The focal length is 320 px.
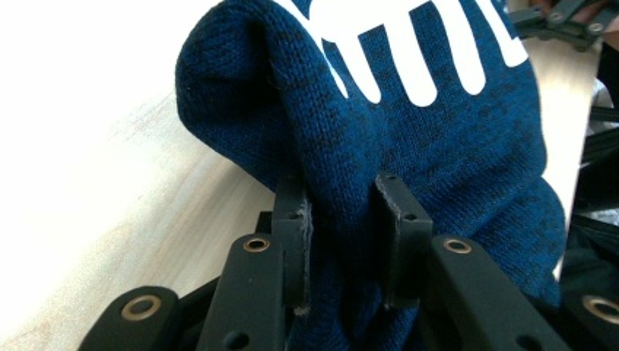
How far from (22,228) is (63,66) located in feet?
0.224

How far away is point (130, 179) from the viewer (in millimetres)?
134

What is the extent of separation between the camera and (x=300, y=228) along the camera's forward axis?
0.075 m

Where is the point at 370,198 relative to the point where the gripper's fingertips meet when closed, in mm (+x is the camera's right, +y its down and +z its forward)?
(8, -1, -21)

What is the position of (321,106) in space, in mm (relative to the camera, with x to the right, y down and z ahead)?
(3, -18, 83)

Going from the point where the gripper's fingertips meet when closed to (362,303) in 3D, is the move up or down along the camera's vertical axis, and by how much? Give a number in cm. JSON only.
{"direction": "down", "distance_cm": 3.0}

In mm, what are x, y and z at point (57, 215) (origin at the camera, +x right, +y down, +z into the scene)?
(-98, 15, 122)

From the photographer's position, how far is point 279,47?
0.081 meters

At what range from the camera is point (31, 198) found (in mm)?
120

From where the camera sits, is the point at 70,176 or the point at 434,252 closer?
the point at 434,252

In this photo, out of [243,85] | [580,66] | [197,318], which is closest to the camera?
[197,318]

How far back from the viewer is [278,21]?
80 millimetres

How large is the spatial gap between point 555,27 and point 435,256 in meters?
0.213

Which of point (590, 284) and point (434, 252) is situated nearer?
point (434, 252)

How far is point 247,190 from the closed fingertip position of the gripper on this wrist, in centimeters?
5.5

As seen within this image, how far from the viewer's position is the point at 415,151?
13.3 centimetres

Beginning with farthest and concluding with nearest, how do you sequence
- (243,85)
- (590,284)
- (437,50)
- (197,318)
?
(590,284), (437,50), (243,85), (197,318)

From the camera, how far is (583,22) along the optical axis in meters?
0.194

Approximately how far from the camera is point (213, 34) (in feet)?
0.265

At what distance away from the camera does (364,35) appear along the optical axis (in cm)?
12.7

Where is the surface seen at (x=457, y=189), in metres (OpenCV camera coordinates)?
(0.064, 0.006, 0.137)

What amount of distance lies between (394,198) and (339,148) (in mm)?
20

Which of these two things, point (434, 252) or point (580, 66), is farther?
point (580, 66)

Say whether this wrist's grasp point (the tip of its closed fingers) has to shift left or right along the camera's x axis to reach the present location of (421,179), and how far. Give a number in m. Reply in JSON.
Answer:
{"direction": "right", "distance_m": 0.037}

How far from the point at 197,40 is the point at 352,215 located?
62 millimetres

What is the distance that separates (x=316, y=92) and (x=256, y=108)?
0.029 m

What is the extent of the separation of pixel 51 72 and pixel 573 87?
368mm
